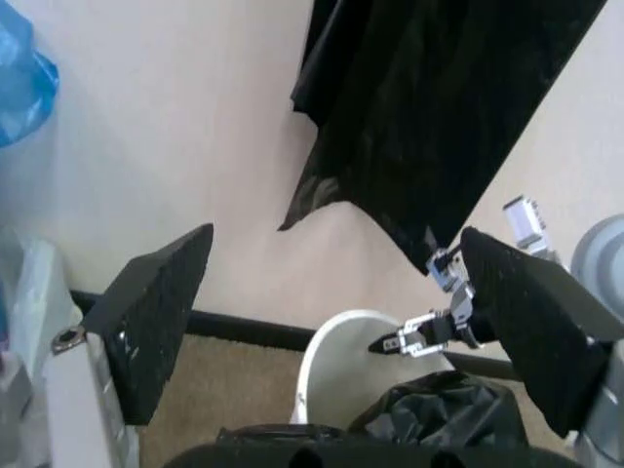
the spot at pixel [234, 328] camera range:
64.9 cm.
the spot at pixel [279, 24] distance from viewpoint:
39.2 cm.
estimated depth of the spot at pixel [523, 330]:
9.1 cm.
foreground pick, the spot at pixel [603, 333] vs the spot at pixel [191, 77]:
The spot at pixel [603, 333].
